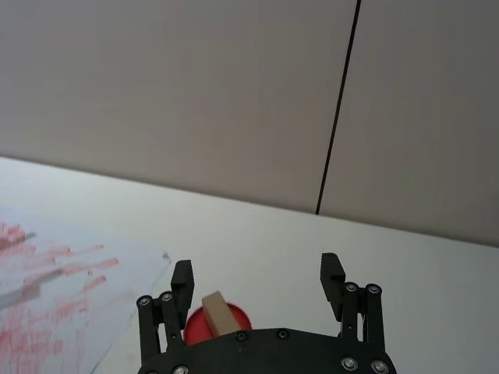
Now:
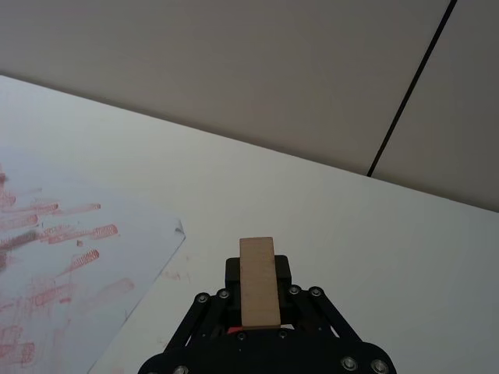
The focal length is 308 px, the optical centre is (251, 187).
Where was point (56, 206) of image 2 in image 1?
[68, 249]
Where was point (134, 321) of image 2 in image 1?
[136, 319]
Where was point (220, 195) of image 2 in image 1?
[195, 231]
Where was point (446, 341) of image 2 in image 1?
hidden
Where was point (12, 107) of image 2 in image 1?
[26, 185]
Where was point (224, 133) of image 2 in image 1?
[196, 189]
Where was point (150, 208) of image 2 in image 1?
[143, 244]
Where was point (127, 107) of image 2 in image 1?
[117, 177]
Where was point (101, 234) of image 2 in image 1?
[106, 264]
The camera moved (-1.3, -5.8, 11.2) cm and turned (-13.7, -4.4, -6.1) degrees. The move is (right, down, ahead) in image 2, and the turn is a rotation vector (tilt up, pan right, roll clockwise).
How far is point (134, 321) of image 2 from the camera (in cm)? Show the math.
In image 1: (136, 319)
Lens distortion: small
Without the rotation = (136, 319) rotated by (13.7, 4.4, 6.1) degrees = (160, 226)
Parallax in y = 226 - 321 = -95 px
Pixels from centre = 226 - 187 = 39 px
Depth = (focal length * move down - pixels from centre * move ahead) / parallax = (308 * (-5.8) - 39 * 11.2) / (-95) = (-1786.4 - 436.8) / (-95) = -2223.2 / (-95) = 23.4 cm
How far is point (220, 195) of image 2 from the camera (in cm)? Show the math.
In image 1: (195, 231)
Lens distortion: small
Without the rotation = (195, 231) rotated by (13.7, 4.4, 6.1) degrees = (219, 152)
Parallax in y = 152 - 195 = -43 px
Pixels from centre = 152 - 187 = -35 px
Depth = (focal length * move down - pixels from centre * move ahead) / parallax = (308 * (-5.8) - (-35) * 11.2) / (-43) = (-1786.4 - (-392)) / (-43) = -1394.4 / (-43) = 32.4 cm
